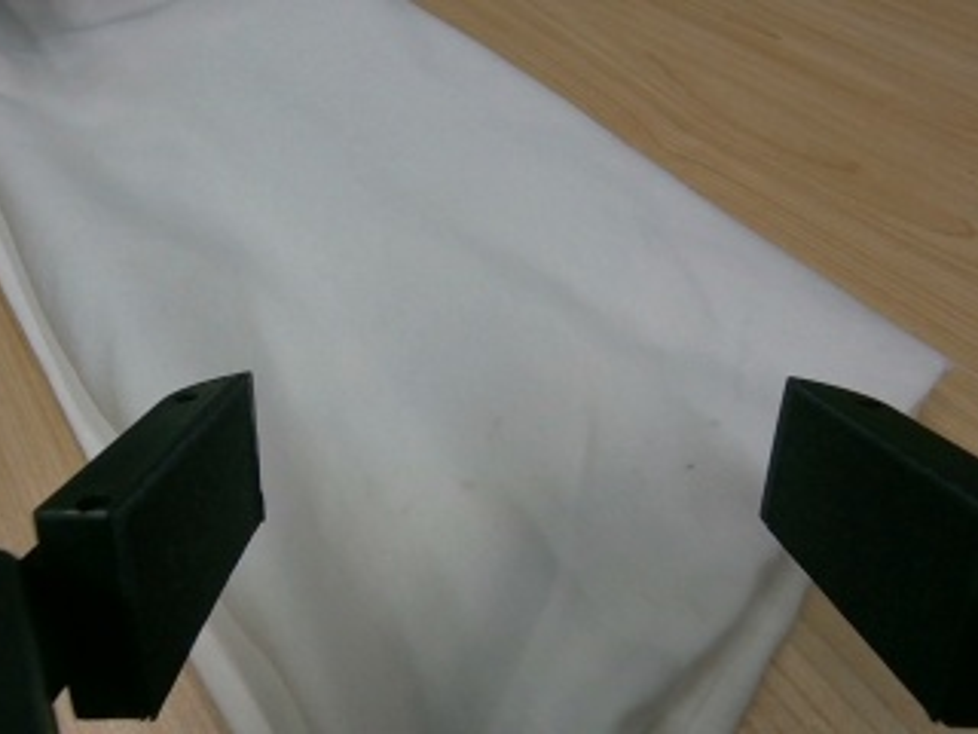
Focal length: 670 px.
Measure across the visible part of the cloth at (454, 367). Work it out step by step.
Real span ≈ 23.2 cm
Edges: (44, 367), (942, 367)
Apparent span = 942 − 44 = 898 px
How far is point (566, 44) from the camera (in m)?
0.284
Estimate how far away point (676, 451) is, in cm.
15.9
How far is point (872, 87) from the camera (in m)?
0.266
